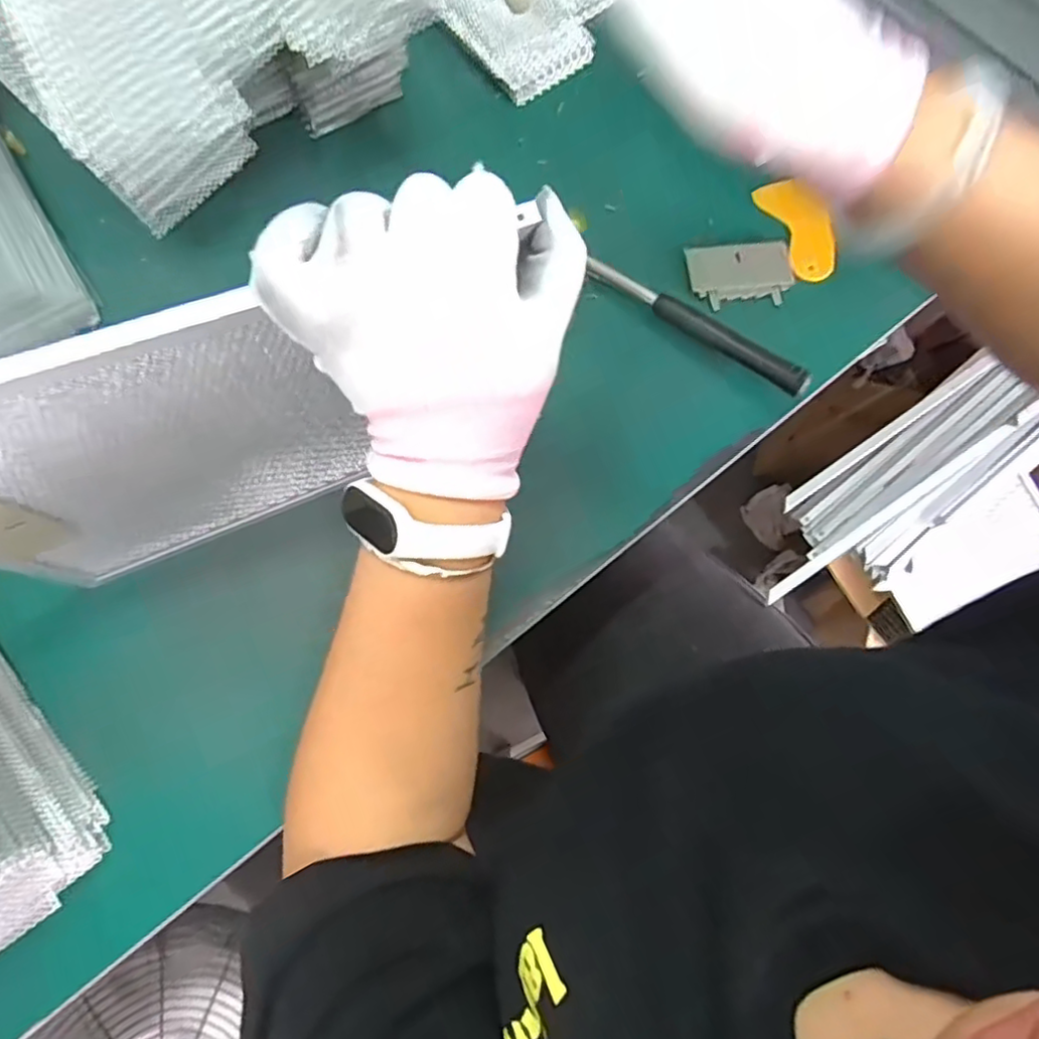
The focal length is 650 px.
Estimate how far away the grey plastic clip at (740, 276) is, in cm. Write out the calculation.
Edges: (688, 280), (793, 271)
Actual size: about 8.9 cm
Size in pixels = sqrt((793 - 688)^2 + (280 - 271)^2) = 105 px
Depth = focal length * actual size / size in pixels = 650 * 8.9 / 105 = 55.1 cm
